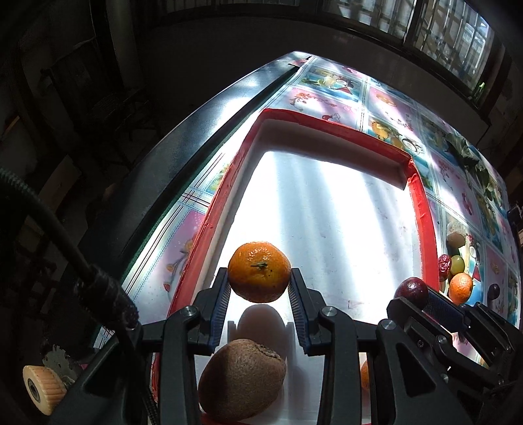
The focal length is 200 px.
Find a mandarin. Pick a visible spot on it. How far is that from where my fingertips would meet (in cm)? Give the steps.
Where the fingertips would meet: pixel (259, 273), depth ~ 13.1 cm
Mandarin: pixel (258, 269), depth ~ 9.9 cm
Ahead = object depth - fingertip depth = 9.9 - 13.1 = -3.2 cm
Right of the fingertips ~ 0.0 cm
Down from the fingertips ~ -1.1 cm
Total distance = sqrt(ahead**2 + right**2 + down**2) = sqrt((-3.2)**2 + 0.0**2 + (-1.1)**2) = 3.4 cm
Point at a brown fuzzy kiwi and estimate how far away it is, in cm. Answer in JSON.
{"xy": [240, 381], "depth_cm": 8.1}
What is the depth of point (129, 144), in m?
1.20
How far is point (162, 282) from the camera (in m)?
0.14
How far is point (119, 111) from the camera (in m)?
0.83
